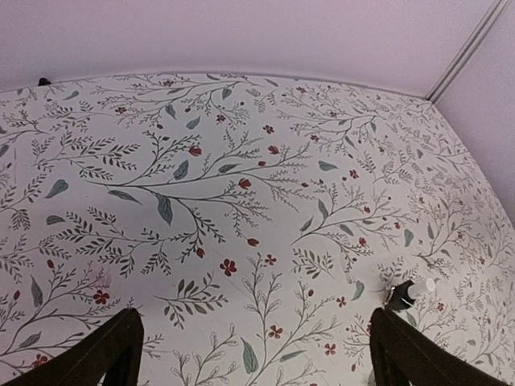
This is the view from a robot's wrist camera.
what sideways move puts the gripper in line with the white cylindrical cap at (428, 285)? right by 7.1 inches
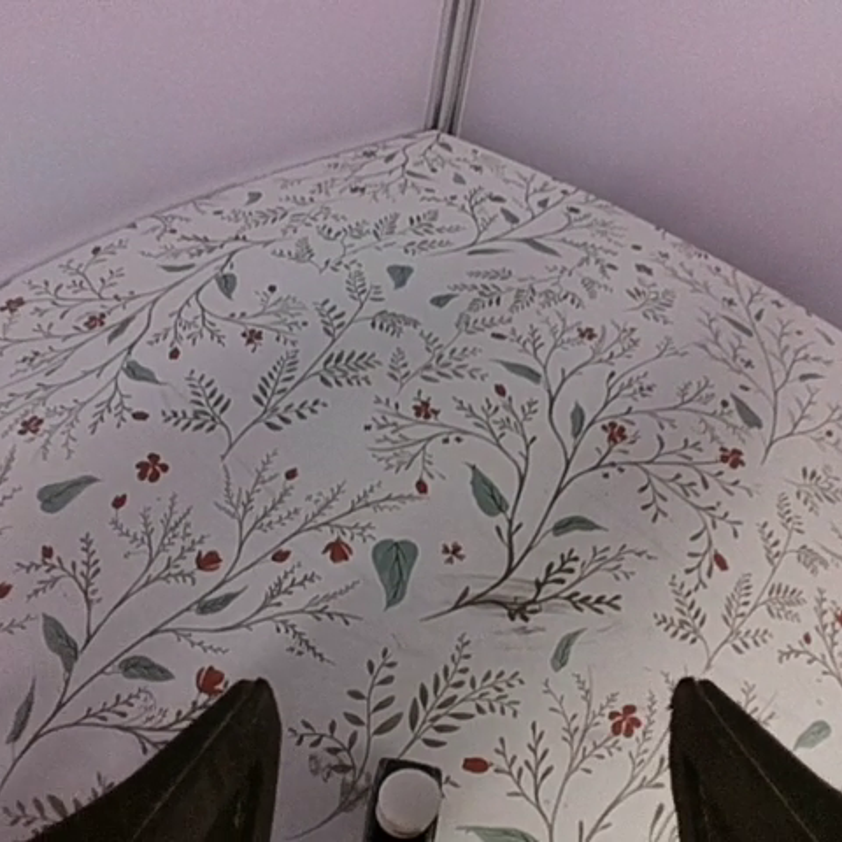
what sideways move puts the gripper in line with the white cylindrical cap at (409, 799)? left by 0.6 inches
